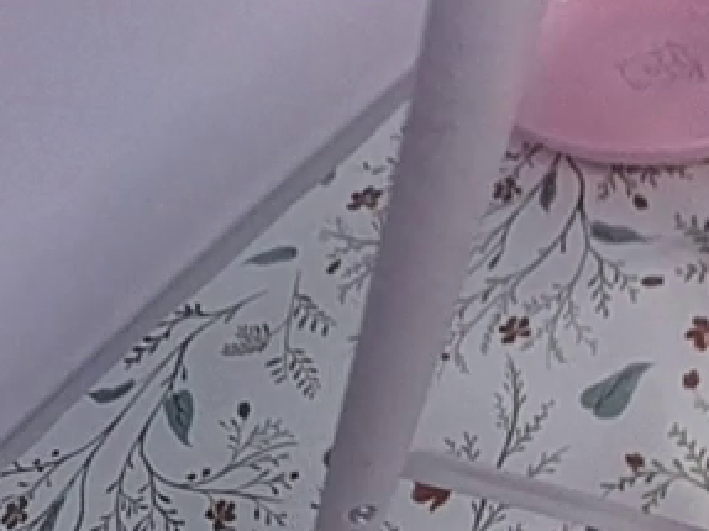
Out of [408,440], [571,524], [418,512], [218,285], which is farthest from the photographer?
[218,285]

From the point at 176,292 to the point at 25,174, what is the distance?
4.13 inches

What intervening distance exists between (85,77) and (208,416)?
6.88 inches

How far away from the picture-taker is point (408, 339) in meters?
0.12

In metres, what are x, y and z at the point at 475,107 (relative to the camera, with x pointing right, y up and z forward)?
(0.014, 0.018, 0.096)

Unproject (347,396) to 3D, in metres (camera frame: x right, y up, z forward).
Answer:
(-0.001, -0.021, 0.135)

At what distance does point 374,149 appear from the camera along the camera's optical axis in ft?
1.55

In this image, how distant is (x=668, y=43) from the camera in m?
0.45

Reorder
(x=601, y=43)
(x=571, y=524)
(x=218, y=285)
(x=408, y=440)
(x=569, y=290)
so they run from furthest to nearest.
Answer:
(x=601, y=43) > (x=218, y=285) > (x=569, y=290) > (x=571, y=524) > (x=408, y=440)

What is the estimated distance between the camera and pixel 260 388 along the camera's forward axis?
0.38 m

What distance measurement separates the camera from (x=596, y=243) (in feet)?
1.23

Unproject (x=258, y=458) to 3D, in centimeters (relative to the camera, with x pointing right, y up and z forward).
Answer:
(-4.0, -8.1, 34.7)

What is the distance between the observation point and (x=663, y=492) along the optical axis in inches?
11.08

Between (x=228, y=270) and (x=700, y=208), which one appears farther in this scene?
(x=228, y=270)

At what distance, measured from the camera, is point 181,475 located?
353mm

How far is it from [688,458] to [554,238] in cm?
13.0

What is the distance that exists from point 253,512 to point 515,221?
0.18 metres

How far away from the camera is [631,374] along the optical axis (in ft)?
1.05

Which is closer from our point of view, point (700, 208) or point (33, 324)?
point (700, 208)

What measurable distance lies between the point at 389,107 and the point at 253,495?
0.26m

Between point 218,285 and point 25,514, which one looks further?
point 218,285

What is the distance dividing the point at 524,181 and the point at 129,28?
0.21m

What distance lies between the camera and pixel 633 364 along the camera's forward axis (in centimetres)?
32.4
